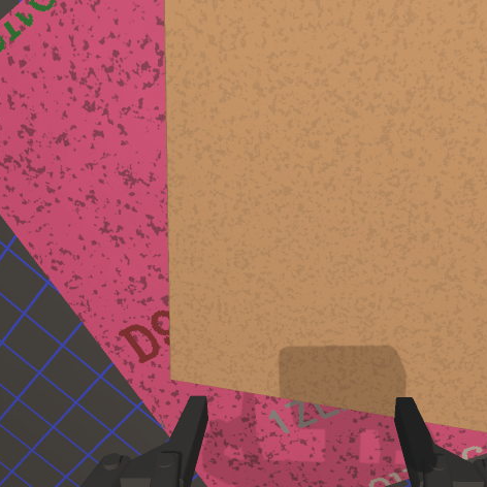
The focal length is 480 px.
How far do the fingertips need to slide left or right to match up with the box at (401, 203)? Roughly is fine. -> Right by 40 mm.
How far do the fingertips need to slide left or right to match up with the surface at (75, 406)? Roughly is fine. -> Left by 160 mm.
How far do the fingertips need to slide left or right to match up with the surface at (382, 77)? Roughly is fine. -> Right by 29 mm.
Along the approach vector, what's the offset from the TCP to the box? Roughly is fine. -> 49 mm.
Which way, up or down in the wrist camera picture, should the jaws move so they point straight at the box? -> Up.
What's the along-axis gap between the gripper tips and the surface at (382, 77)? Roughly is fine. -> 51 mm.
